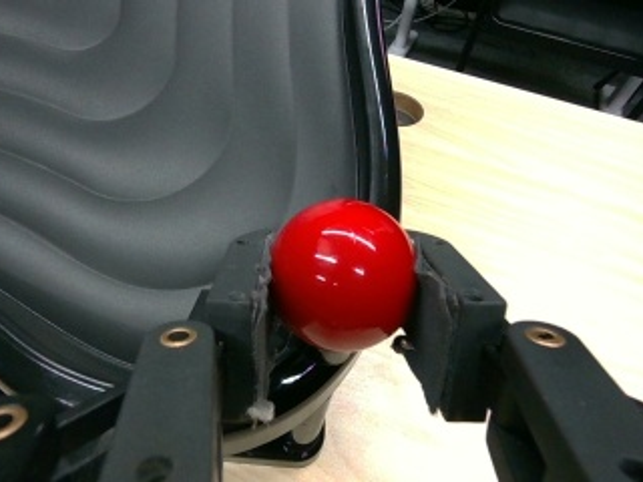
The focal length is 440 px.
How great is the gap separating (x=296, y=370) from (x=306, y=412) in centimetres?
1.2

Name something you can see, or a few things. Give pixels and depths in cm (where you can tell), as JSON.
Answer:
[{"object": "board", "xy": [93, 129]}, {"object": "red ball", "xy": [342, 274], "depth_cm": 8.8}]

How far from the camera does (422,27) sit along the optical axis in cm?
177.9

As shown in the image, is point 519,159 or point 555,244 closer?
point 555,244

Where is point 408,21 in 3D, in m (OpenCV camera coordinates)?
(0.306, -0.774, 1.548)

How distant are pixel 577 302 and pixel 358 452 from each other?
16.3 cm

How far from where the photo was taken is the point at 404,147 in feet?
1.112

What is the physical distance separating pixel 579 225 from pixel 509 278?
0.078 meters

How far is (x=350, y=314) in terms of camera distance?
0.288ft

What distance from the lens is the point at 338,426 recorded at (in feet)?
0.680

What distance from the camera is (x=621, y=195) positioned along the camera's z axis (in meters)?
0.331

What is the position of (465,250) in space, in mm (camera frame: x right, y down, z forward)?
(91, 6, 283)

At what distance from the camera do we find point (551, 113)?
1.270ft

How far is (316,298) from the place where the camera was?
88 millimetres

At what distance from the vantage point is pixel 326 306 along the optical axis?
88mm

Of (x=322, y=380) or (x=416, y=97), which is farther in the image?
(x=416, y=97)

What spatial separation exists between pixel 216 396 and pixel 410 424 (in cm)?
17.8

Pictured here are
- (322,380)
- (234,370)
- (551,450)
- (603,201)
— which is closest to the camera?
(551,450)
